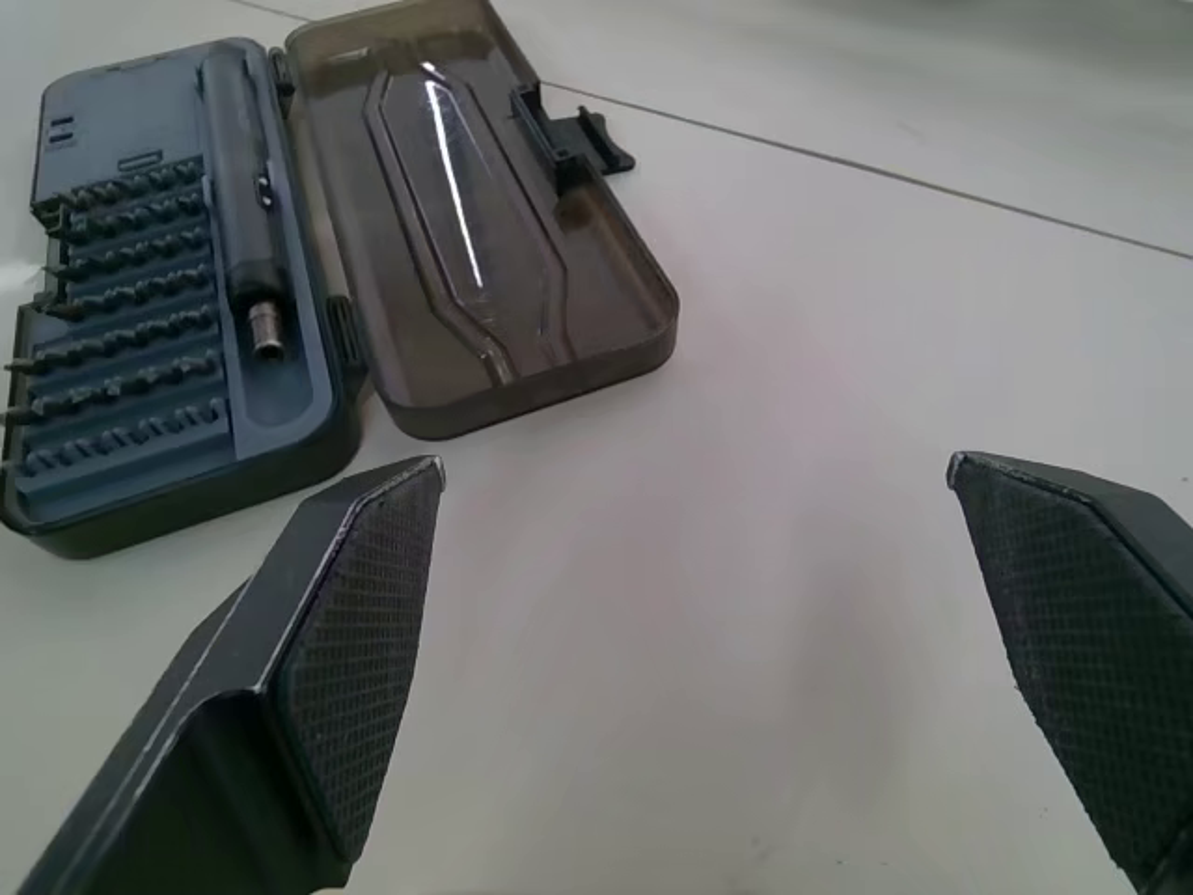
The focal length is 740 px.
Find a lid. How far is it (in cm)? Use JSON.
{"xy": [476, 224], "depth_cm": 22.4}
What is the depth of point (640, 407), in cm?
18.9
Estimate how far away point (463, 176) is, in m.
0.238
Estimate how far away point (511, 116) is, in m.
0.256
